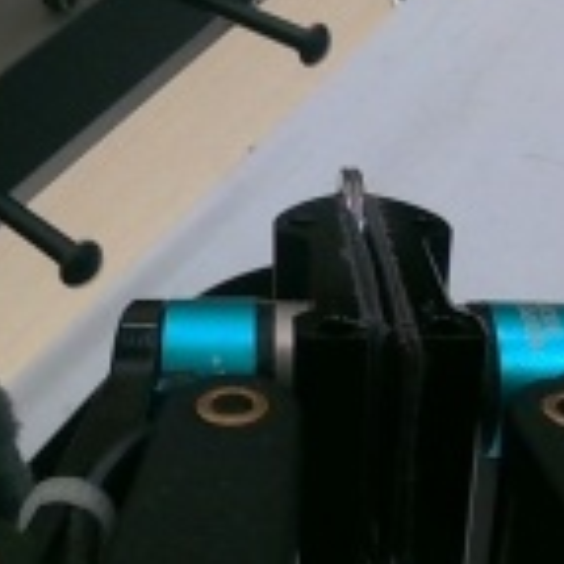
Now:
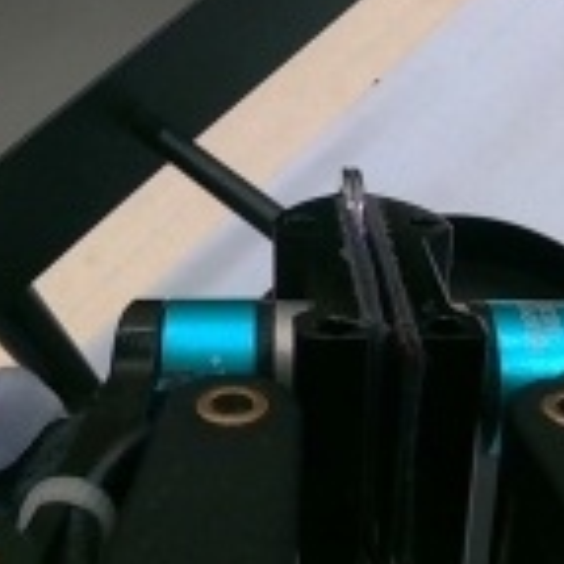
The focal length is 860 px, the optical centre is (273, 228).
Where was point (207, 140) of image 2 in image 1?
[100, 211]
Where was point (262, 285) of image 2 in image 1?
hidden
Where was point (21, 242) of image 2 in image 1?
out of view
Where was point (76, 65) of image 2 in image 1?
hidden
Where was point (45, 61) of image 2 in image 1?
out of view
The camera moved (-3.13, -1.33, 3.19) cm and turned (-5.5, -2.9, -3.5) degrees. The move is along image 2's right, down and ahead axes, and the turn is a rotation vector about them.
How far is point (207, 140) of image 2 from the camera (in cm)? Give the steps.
In image 1: (100, 211)
Lens distortion: small
Corrected for the turn = (100, 211) rotated by (5.5, 2.9, 3.5) degrees = (148, 119)
Disparity in x = 148 - 207 = -59 px
Pixels from centre = 148 - 273 = -125 px
Depth = (focal length * move right - pixels from centre * move ahead) / disparity = (860 * (-3.13) - (-125) * 3.19) / (-59) = (-2691.8 - (-398.75)) / (-59) = -2293.05 / (-59) = 38.9 cm
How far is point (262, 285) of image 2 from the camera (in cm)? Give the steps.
In image 1: hidden, so can't triangulate
Estimated depth: about 33.2 cm
